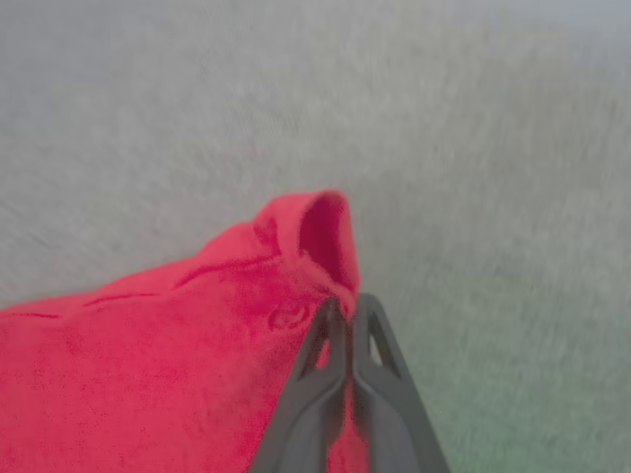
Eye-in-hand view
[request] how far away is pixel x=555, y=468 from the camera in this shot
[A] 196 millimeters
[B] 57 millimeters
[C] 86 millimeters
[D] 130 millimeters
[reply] D
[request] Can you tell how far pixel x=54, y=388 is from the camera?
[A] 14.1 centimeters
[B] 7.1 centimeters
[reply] A
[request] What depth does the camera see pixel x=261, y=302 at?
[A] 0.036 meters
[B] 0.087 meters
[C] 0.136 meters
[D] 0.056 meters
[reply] C
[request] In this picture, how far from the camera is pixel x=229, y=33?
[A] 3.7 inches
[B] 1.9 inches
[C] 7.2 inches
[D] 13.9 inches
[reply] C
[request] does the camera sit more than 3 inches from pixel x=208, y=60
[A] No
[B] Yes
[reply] B
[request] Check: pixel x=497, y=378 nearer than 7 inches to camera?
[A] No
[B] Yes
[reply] B
